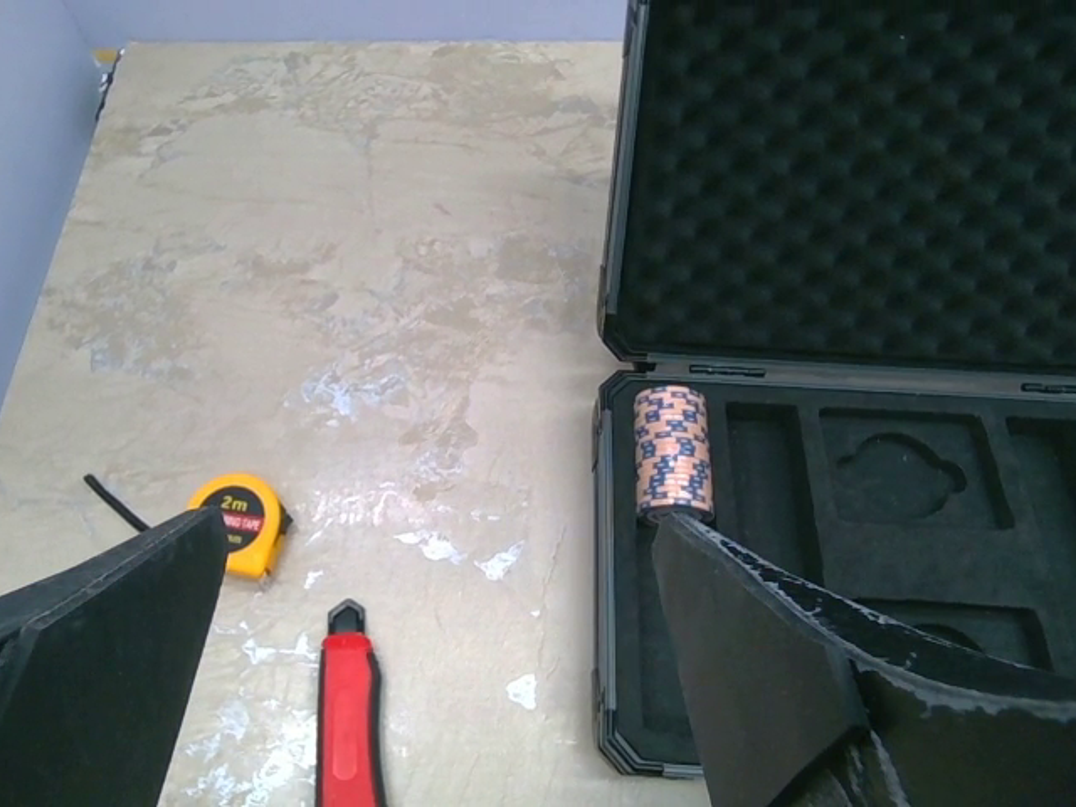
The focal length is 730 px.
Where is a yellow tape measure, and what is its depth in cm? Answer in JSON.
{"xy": [241, 495], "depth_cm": 42.0}
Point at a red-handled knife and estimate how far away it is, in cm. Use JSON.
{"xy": [348, 696], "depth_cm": 37.3}
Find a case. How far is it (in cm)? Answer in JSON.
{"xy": [888, 269], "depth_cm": 41.2}
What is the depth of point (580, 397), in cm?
46.9
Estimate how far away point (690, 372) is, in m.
0.420
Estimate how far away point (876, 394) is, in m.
0.410
